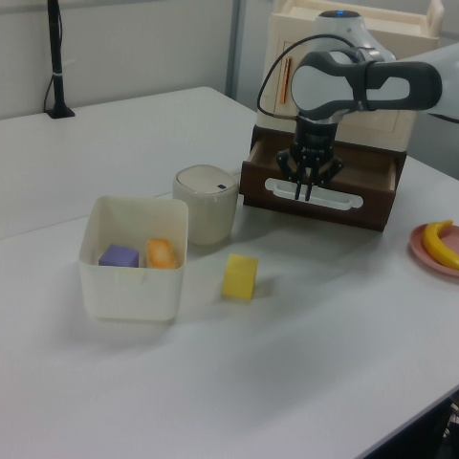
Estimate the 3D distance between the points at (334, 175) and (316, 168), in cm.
3.8
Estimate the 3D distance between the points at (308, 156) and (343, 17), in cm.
26.3
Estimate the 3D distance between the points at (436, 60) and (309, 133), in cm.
33.6
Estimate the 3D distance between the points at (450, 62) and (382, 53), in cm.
20.1
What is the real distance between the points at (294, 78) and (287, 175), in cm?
26.5
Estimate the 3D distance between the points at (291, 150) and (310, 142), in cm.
5.2
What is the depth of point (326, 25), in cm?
92.9
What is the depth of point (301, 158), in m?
1.086
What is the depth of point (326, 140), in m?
1.044
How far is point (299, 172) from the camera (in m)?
1.107
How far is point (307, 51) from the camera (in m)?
0.978
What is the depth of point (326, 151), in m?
1.082
